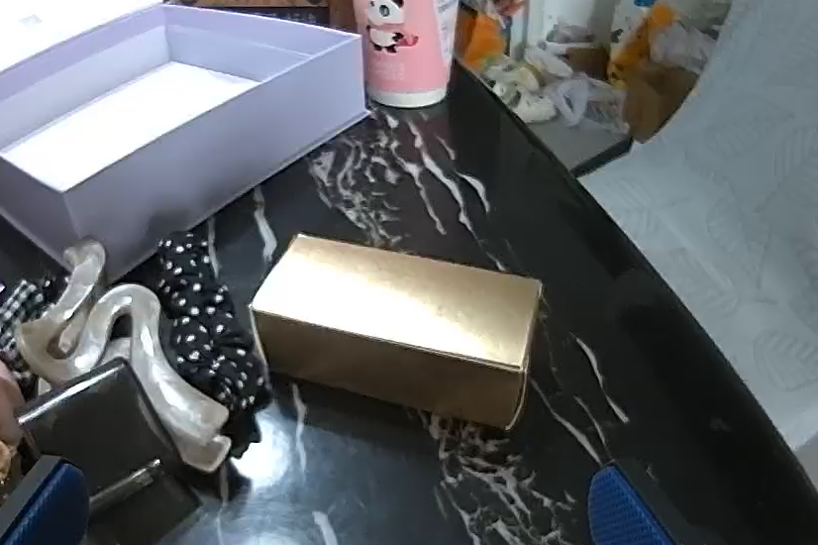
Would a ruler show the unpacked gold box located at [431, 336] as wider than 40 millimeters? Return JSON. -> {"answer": true}
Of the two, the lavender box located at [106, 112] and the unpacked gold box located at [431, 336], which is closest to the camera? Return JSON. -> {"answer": "unpacked gold box"}
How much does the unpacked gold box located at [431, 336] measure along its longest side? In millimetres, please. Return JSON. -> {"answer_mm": 98}
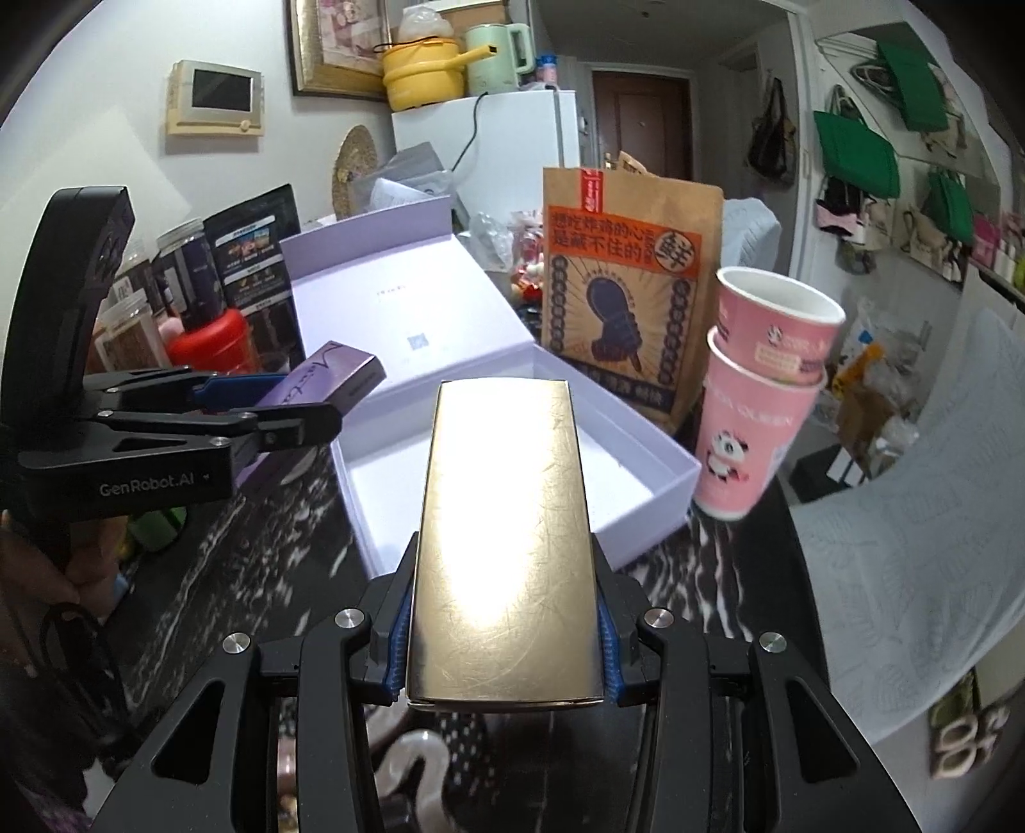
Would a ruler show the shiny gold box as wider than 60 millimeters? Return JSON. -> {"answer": false}
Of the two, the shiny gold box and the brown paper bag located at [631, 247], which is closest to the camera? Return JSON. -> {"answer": "shiny gold box"}
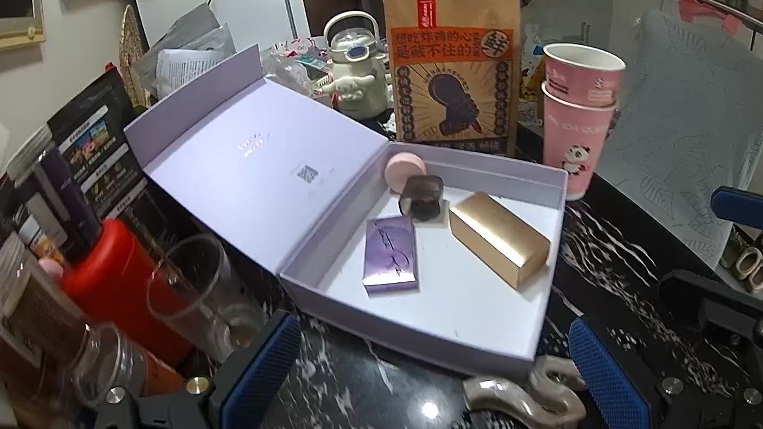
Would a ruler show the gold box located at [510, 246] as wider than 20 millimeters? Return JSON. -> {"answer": true}
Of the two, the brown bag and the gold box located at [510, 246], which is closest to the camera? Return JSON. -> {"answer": "gold box"}
